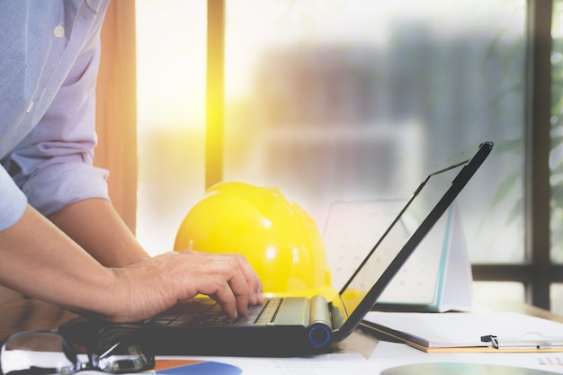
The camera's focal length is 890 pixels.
foreground pick, the laptop keyboard vs the shirt sleeve at x=64, y=143: laptop keyboard
the laptop screen bezel camera range (meters): 0.784
the yellow hard hat distance to camera (meters): 1.139
the laptop screen depth value (meters): 0.938
the surface at x=7, y=57 depth (from camera) (meters): 0.958
Euclidean distance the yellow hard hat at x=261, y=236 to the laptop screen at x=407, y=234 (meters): 0.257
